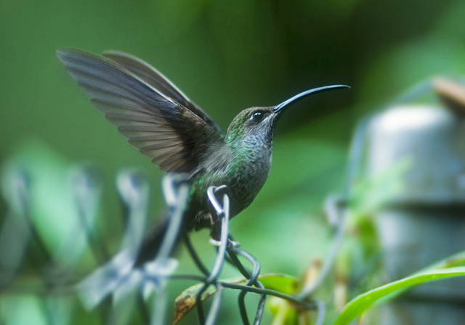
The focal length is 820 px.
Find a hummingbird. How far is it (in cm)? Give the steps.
Pixel: (181, 133)
Opposite edges: (59, 50), (259, 187)
Size in the image = √((259 - 59)² + (187 - 50)²) = 242 px
True size ≈ 8.8 cm
Distance = focal length · true size / size in the image = 820 · 8.8 / 242 = 29.8 cm
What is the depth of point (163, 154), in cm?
29.8
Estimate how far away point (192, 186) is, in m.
0.30
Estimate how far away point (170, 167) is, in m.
0.30
